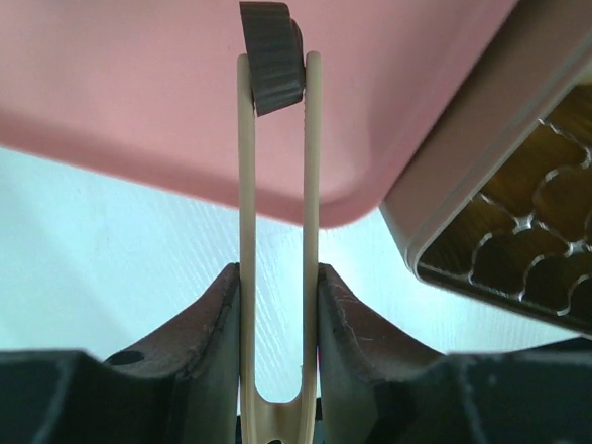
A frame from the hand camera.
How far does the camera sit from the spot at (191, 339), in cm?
8.2 cm
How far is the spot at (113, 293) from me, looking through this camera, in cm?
27.6 cm
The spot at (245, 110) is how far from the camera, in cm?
11.5 cm
